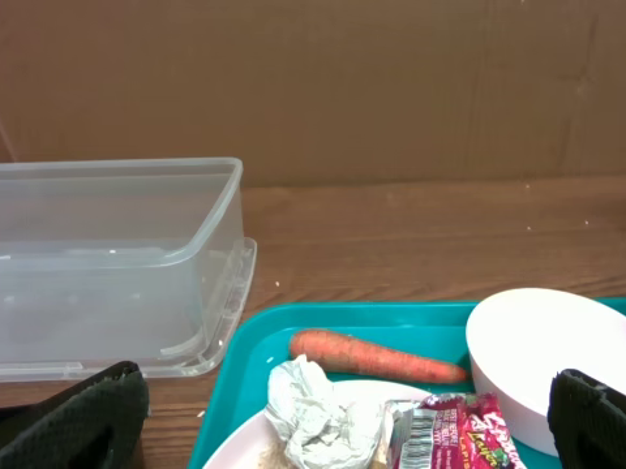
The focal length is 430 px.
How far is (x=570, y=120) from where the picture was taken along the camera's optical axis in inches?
22.06

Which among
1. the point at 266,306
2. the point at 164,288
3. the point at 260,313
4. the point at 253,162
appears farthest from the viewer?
the point at 253,162

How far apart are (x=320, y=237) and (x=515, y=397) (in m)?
0.30

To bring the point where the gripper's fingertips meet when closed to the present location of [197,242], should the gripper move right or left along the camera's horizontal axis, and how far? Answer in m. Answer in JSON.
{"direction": "left", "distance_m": 0.083}

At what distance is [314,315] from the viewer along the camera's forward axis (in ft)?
1.16

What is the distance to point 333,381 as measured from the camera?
11.79 inches

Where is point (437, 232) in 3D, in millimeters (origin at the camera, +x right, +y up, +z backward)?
(145, 2, -483)

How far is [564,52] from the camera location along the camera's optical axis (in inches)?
20.42

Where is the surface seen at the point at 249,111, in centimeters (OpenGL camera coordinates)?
(-8.3, 16.5, -57.5)

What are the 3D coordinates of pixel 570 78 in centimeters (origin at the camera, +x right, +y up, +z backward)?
(34.4, 20.8, -53.4)

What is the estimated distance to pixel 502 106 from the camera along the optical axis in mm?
556

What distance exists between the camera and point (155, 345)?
0.32 meters

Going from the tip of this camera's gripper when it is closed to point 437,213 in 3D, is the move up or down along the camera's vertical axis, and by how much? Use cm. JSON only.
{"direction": "up", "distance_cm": 6.1}

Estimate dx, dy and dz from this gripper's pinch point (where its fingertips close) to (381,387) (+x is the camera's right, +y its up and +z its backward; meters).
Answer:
(0.037, -0.065, -0.175)

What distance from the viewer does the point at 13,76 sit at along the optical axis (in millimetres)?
567

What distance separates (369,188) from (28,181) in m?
0.40

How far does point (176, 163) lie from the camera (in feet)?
1.40

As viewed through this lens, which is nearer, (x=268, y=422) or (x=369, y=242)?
(x=268, y=422)

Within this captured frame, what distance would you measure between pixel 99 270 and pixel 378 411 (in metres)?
0.19

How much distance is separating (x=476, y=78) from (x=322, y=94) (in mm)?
204

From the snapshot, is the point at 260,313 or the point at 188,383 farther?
the point at 260,313

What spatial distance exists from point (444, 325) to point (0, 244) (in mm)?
479

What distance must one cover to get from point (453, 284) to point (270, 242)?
0.677ft

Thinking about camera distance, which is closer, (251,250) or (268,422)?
(268,422)

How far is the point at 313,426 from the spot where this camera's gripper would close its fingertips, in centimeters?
14.4

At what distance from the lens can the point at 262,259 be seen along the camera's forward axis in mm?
455

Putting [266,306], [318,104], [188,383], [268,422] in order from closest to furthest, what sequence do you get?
[268,422] → [188,383] → [266,306] → [318,104]
